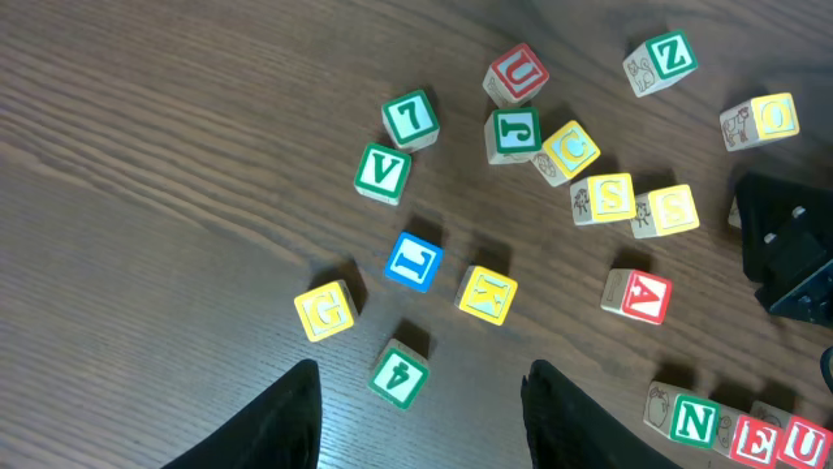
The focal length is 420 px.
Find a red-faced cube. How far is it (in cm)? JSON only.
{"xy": [638, 292], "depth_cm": 27.3}
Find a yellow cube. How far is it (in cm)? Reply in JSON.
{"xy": [487, 291], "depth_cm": 26.8}
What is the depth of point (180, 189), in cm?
29.5
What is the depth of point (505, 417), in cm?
29.4
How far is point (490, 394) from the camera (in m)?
0.294
